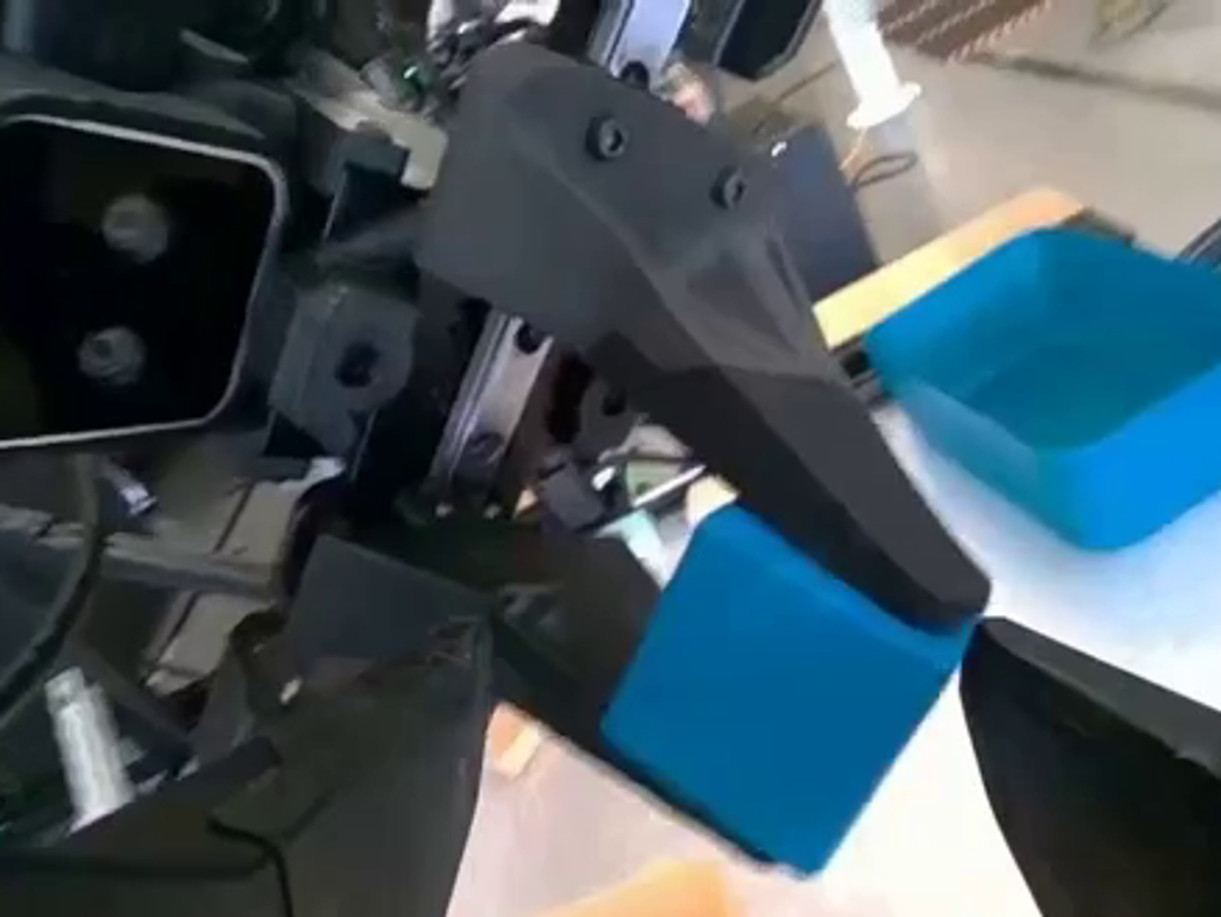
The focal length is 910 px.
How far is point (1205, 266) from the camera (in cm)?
41.4
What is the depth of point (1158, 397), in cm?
45.7
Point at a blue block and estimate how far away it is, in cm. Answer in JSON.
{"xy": [781, 687], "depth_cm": 10.2}
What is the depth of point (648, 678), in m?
0.109
